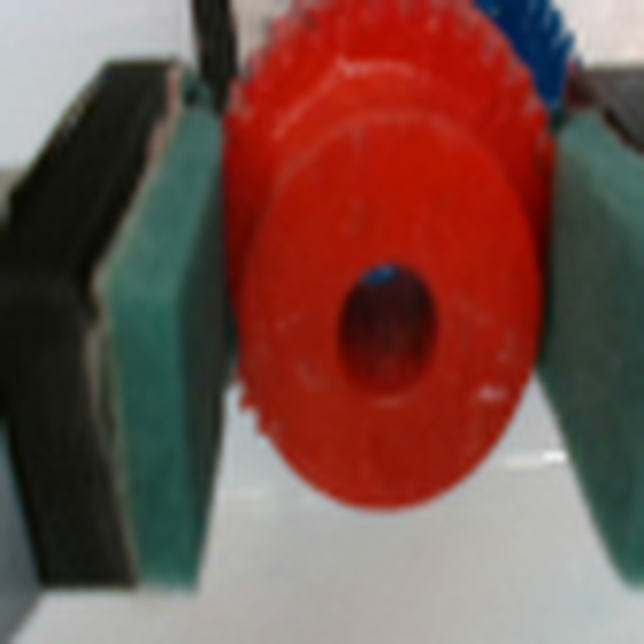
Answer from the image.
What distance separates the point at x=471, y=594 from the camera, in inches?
14.6
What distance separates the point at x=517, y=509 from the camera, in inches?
13.8
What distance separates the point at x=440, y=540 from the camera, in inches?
14.0
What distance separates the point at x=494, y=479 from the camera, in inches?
13.5
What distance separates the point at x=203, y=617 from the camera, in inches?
15.1
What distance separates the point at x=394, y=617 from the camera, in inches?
14.8
